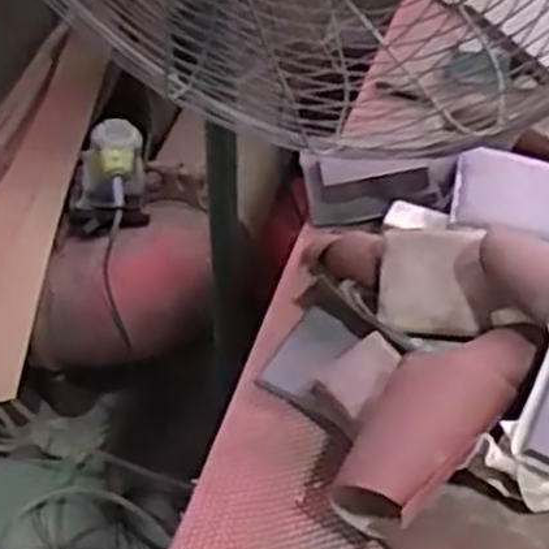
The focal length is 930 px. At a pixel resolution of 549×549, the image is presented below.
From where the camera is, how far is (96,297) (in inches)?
52.07

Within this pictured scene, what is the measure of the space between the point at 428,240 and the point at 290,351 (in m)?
0.15

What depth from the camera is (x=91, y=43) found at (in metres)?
1.56

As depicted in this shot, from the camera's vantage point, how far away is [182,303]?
138.9 centimetres

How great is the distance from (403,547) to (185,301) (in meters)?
0.78

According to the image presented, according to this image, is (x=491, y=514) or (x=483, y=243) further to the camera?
(x=483, y=243)

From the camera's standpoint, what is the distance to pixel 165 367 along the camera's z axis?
1.45 meters

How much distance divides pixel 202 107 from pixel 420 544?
1.605 feet

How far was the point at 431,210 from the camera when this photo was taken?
2.798ft

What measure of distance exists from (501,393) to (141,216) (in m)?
0.78

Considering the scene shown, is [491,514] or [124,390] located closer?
[491,514]

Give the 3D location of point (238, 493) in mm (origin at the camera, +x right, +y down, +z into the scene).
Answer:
(-28, 168, 702)

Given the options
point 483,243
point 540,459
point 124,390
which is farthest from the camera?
point 124,390

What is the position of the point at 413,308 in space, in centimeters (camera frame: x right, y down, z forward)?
(11.1, 2.8, 75.3)

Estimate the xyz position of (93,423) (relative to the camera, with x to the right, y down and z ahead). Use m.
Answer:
(-0.313, 0.257, 1.574)

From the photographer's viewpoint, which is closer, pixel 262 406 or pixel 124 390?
pixel 262 406

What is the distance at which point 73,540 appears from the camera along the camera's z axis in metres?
1.41

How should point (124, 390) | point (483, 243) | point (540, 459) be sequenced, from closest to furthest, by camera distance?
point (540, 459) → point (483, 243) → point (124, 390)

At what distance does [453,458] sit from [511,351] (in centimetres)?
10.1

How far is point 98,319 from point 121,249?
114mm

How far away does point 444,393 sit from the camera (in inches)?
25.72

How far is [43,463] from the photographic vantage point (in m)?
1.51

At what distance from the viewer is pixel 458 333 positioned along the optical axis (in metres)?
0.75
